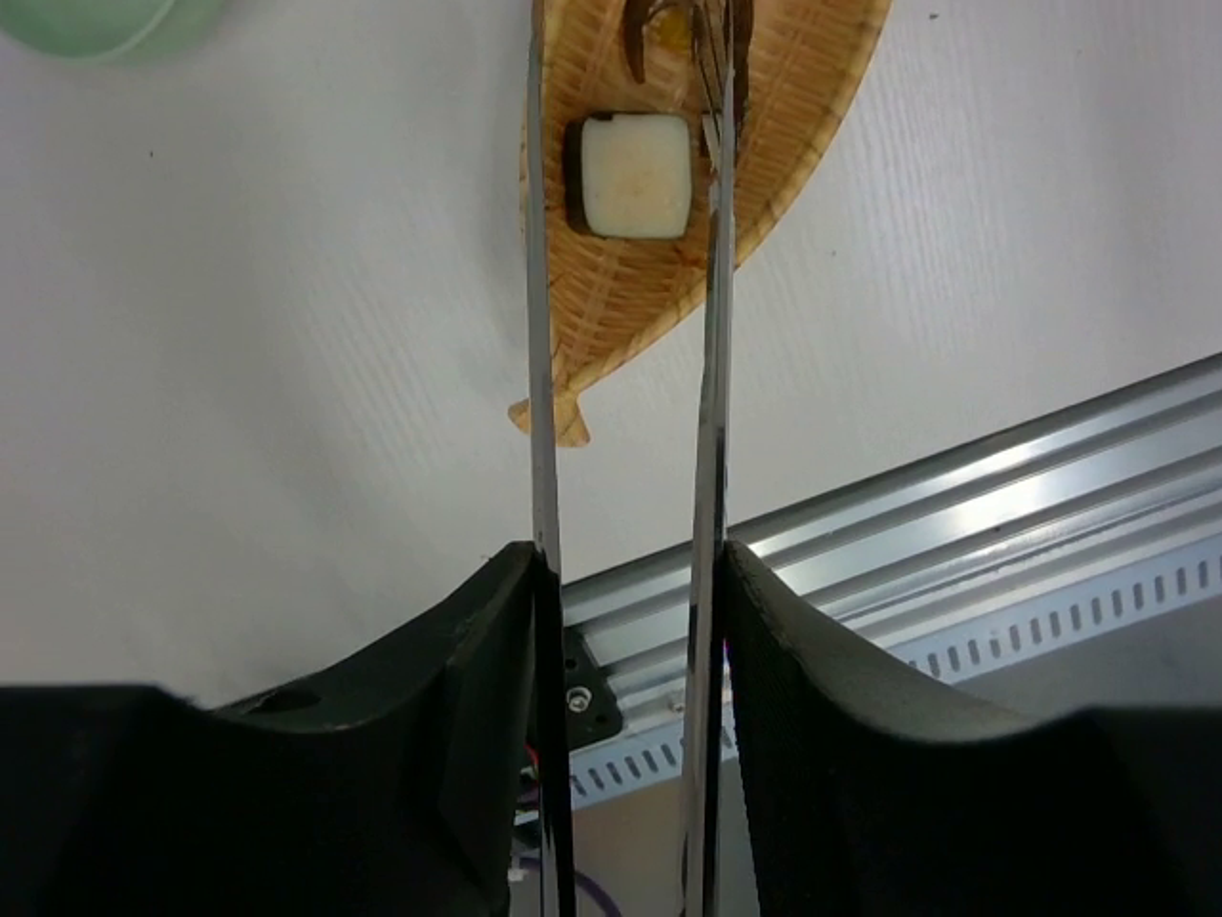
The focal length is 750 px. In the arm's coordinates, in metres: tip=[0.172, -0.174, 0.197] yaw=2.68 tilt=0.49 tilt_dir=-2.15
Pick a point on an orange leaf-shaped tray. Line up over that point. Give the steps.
Orange leaf-shaped tray: at (621, 291)
Spot straight below the gripper: (604, 372)
Offset right in the image ~ 0.008 m
Offset up in the image ~ 0.025 m
Image right, in the arm's axes = (cos(yaw), sin(yaw)) = (cos(2.68), sin(2.68)) = (-0.895, 0.445)
Image up, in the arm's axes = (-sin(yaw), cos(yaw)) = (-0.445, -0.895)
Move = offset right * image right + offset up * image up = 0.008 * (-0.895, 0.445) + 0.025 * (-0.445, -0.895) = (-0.018, -0.019) m
New position = tip + move = (0.172, -0.174) + (-0.018, -0.019) = (0.154, -0.193) m
Distance to move = sqrt((-0.018)**2 + (-0.019)**2) = 0.026 m
Lined up before moving (within 0.02 m)? 0.026 >= 0.02, so no
